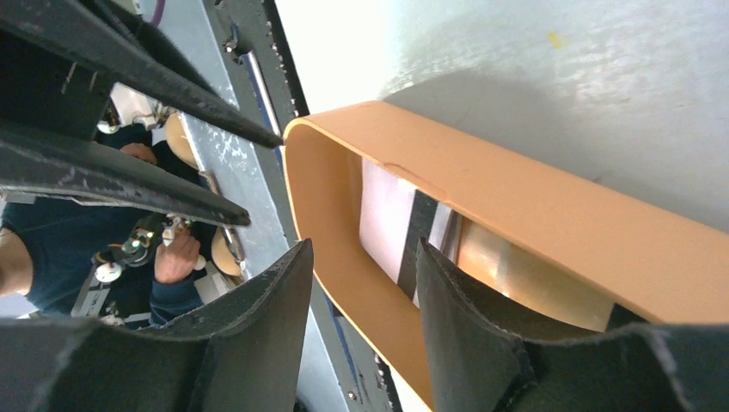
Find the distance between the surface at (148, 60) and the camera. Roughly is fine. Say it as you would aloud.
Ten centimetres
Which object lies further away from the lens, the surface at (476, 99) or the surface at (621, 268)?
The surface at (476, 99)
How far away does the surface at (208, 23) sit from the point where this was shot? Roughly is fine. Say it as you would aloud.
Thirty-three centimetres
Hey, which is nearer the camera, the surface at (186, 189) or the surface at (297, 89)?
The surface at (186, 189)
